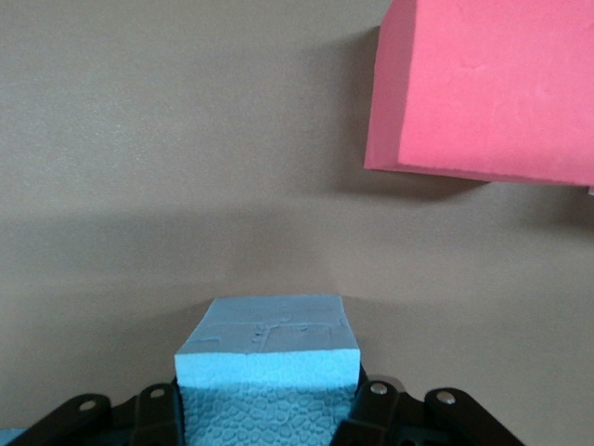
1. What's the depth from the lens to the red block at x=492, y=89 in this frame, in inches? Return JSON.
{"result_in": 3.8}
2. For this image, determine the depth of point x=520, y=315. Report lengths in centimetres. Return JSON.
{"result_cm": 16.9}
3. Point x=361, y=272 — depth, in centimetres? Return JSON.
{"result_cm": 16.7}
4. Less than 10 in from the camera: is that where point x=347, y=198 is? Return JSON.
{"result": true}
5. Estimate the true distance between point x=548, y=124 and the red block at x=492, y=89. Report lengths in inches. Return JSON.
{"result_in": 0.7}
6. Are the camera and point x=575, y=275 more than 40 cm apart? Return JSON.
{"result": false}
